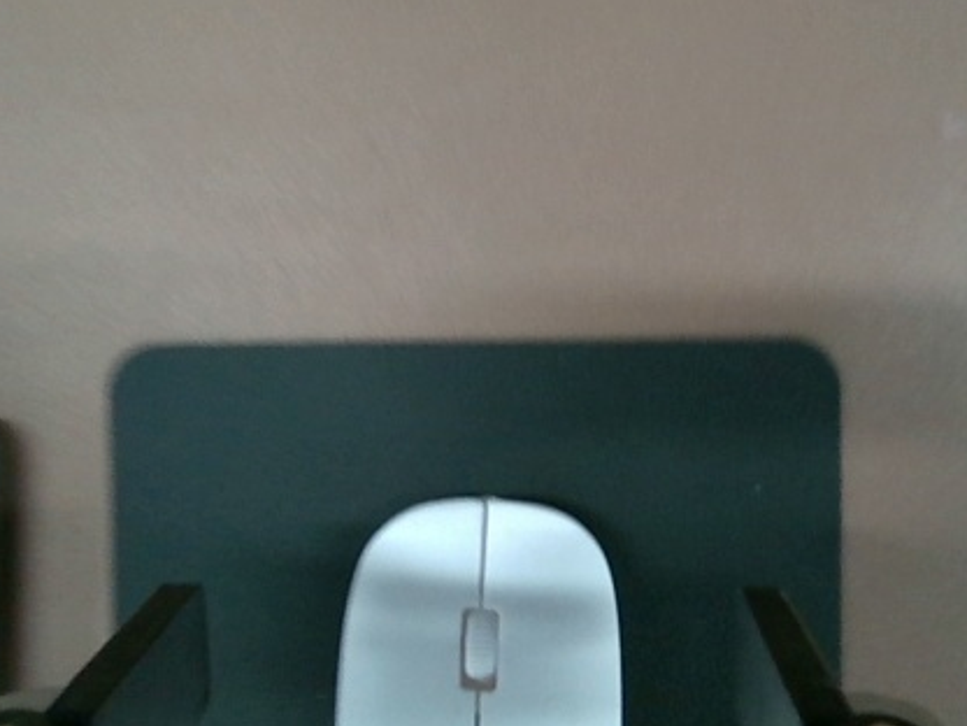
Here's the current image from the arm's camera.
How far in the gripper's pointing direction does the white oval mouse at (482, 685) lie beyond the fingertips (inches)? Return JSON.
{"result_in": 0.6}
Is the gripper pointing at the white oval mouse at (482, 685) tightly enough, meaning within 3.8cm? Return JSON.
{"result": true}
